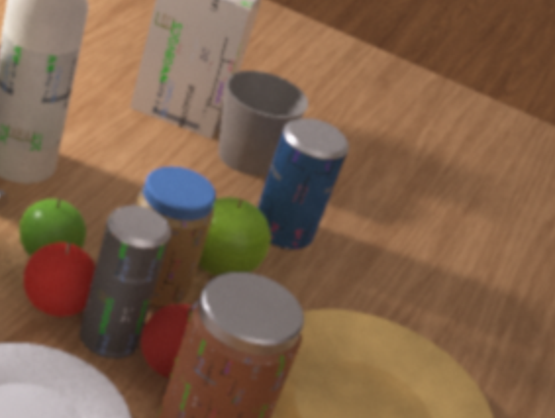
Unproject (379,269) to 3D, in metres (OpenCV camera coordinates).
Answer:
(0.104, 0.063, 1.231)

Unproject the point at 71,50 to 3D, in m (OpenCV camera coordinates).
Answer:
(-0.193, -0.150, 1.108)

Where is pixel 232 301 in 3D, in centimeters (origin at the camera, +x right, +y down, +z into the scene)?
(-3.4, 6.9, 88.3)

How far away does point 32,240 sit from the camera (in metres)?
1.055

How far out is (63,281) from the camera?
0.997 meters

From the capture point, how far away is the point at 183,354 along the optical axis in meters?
0.900

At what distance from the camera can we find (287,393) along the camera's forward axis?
103.2 cm

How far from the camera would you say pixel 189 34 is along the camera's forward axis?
4.202 ft

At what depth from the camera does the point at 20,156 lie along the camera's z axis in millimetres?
1157

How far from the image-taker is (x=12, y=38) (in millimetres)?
1093

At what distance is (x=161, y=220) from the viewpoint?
37.98 inches

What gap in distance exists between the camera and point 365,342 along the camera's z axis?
1.111 m
